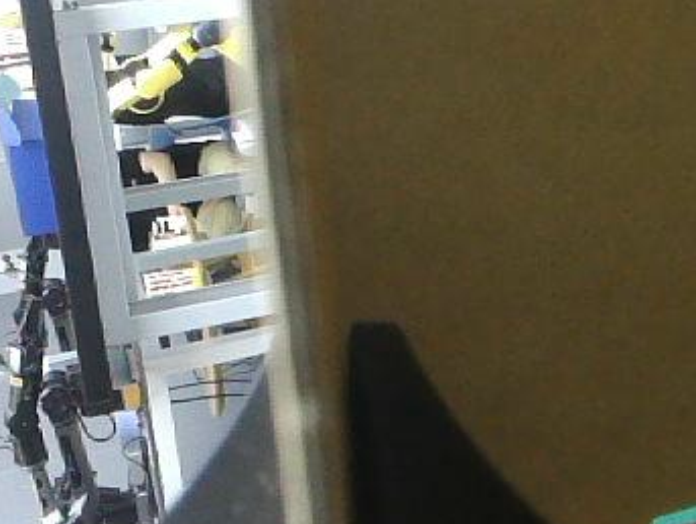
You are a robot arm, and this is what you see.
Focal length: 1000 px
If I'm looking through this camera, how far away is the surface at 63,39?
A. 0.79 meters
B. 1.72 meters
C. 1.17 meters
B
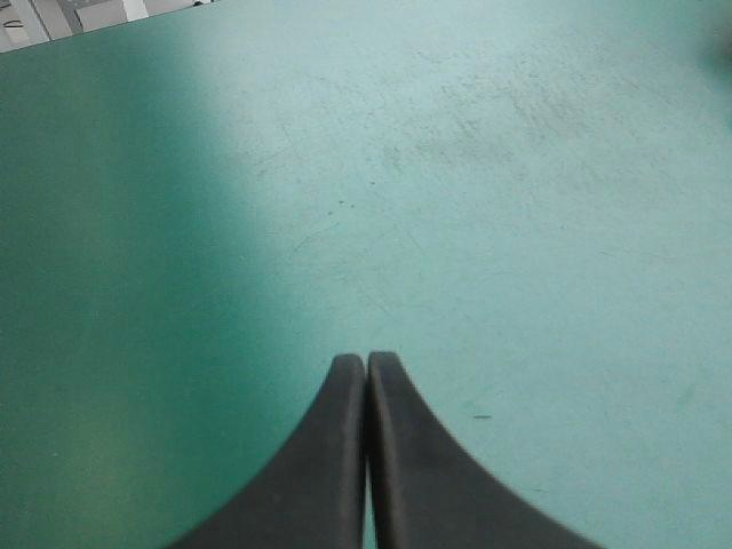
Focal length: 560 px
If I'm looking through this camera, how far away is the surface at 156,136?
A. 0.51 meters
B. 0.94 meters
A
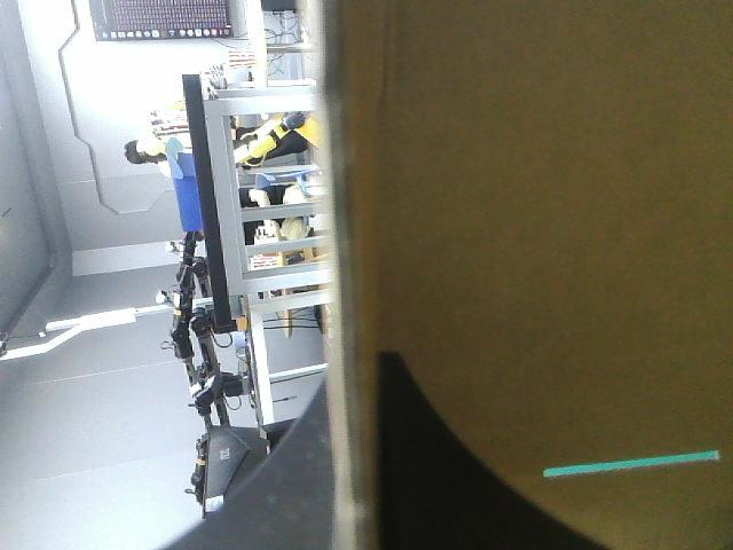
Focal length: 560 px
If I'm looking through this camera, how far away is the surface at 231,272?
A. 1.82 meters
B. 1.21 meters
A
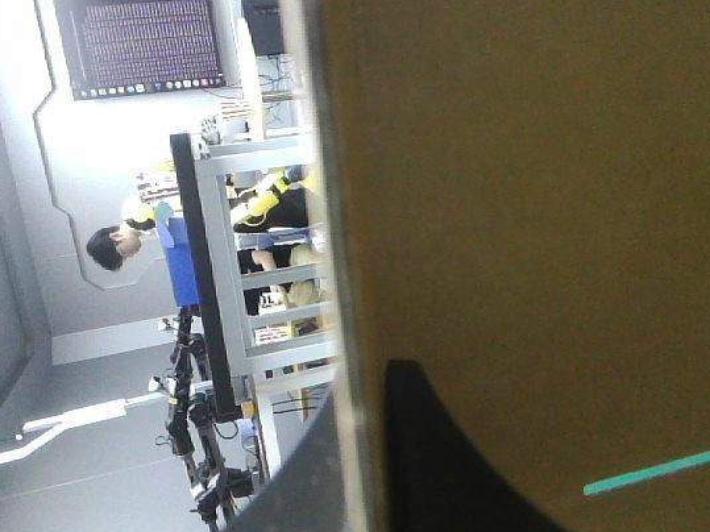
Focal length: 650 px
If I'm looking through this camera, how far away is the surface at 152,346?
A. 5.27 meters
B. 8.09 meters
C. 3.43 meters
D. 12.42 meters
A
